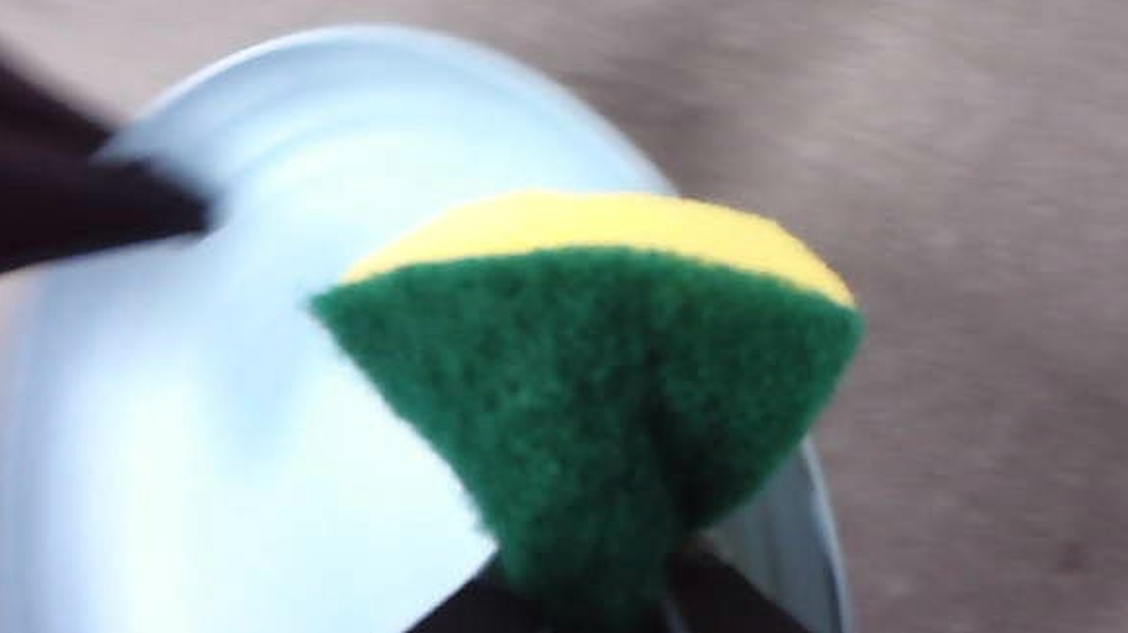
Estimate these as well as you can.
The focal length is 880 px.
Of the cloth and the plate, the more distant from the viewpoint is the plate.
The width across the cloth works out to 0.05m.
